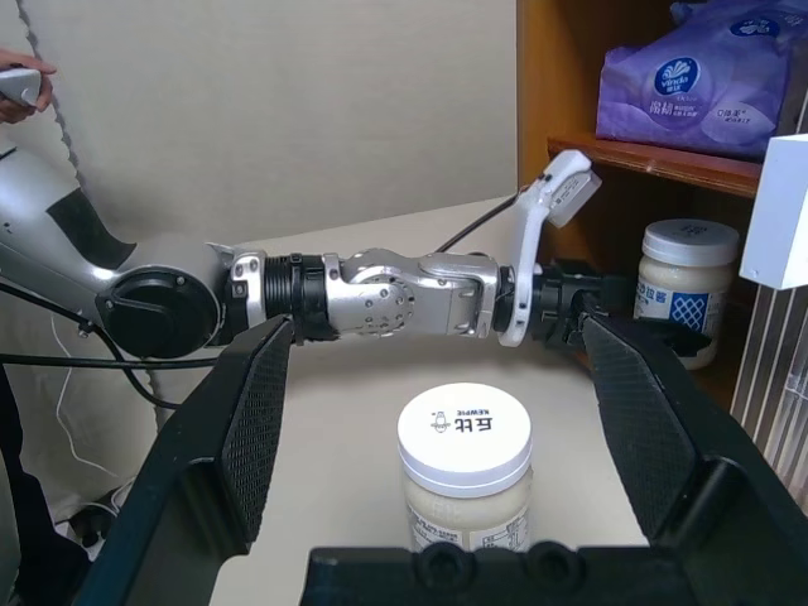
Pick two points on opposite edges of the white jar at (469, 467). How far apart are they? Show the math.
True span ≈ 5.3 cm
Endpoints: (404, 467), (530, 467)
Apparent span = 530 − 404 = 126 px
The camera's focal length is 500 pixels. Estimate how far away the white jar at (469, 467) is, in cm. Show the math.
Distance from the camera = focal length × true span / apparent span = 500 × 5.3 / 126 = 21.0 cm
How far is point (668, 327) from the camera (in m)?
0.319
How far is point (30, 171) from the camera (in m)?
0.278
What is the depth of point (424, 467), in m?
0.203
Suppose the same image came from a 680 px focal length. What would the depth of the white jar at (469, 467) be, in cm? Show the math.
Distance from the camera = focal length × true span / apparent span = 680 × 5.3 / 126 = 28.6 cm
